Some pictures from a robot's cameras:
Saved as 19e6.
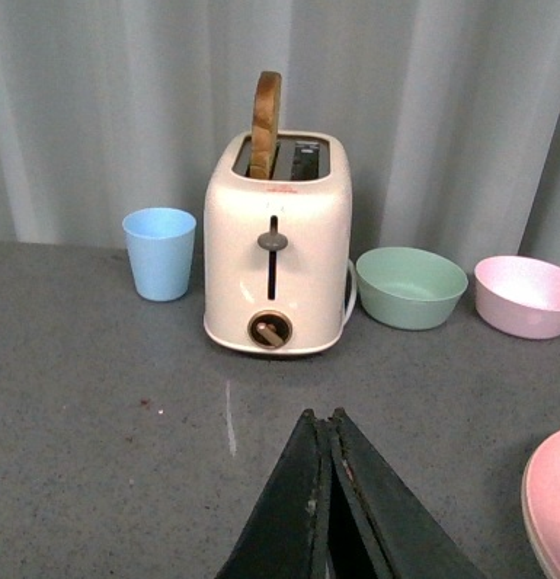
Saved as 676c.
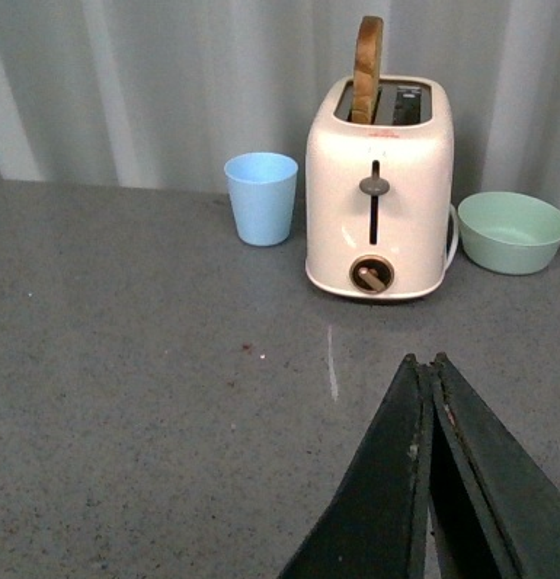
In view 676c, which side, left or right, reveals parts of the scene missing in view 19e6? left
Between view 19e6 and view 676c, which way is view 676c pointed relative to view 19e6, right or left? left
